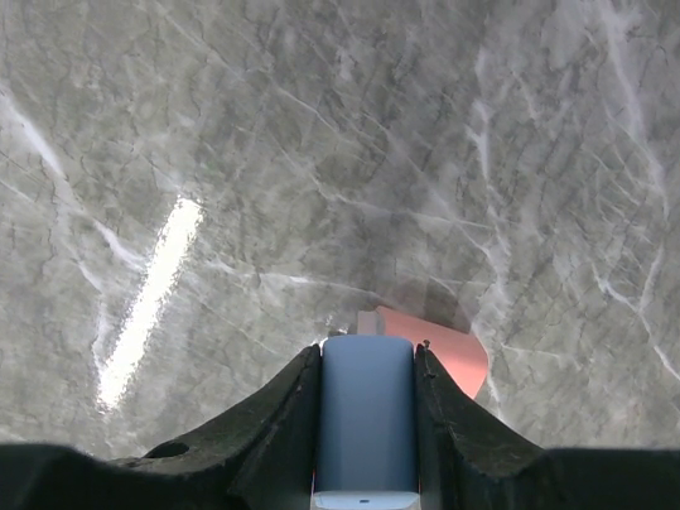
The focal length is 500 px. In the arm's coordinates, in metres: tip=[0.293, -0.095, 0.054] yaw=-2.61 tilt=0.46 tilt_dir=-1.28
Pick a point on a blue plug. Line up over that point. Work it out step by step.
Blue plug: at (365, 423)
Spot straight below the gripper: (367, 362)
Offset right in the picture ~ -0.003 m
Offset up in the picture ~ -0.002 m
Picture right, in the arm's axes = (cos(yaw), sin(yaw)) = (cos(-2.61), sin(-2.61)) = (-0.862, -0.507)
Picture up, in the arm's axes = (-sin(yaw), cos(yaw)) = (0.507, -0.862)
Move = offset right * picture right + offset up * picture up = -0.003 * (-0.862, -0.507) + (-0.002) * (0.507, -0.862) = (0.002, 0.003) m
Target = tip + move = (0.293, -0.095) + (0.002, 0.003) = (0.295, -0.092) m
Length of the move = sqrt(0.002**2 + 0.003**2) = 0.004 m
Already lined up (within 0.02 m)? 0.004 < 0.02, so yes
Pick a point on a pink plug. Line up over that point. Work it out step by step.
Pink plug: at (445, 343)
Spot straight below the gripper: (367, 362)
Offset right in the picture ~ 0.030 m
Offset up in the picture ~ -0.013 m, after correcting for the viewing angle (in raw pixels, the point is above the landing spot)
Picture right, in the arm's axes = (cos(yaw), sin(yaw)) = (cos(-2.61), sin(-2.61)) = (-0.862, -0.507)
Picture up, in the arm's axes = (-sin(yaw), cos(yaw)) = (0.507, -0.862)
Move = offset right * picture right + offset up * picture up = 0.030 * (-0.862, -0.507) + (-0.013) * (0.507, -0.862) = (-0.032, -0.004) m
Target = tip + move = (0.293, -0.095) + (-0.032, -0.004) = (0.261, -0.099) m
Length of the move = sqrt((-0.032)**2 + (-0.004)**2) = 0.032 m
Already lined up (within 0.02 m)? 0.032 >= 0.02, so no
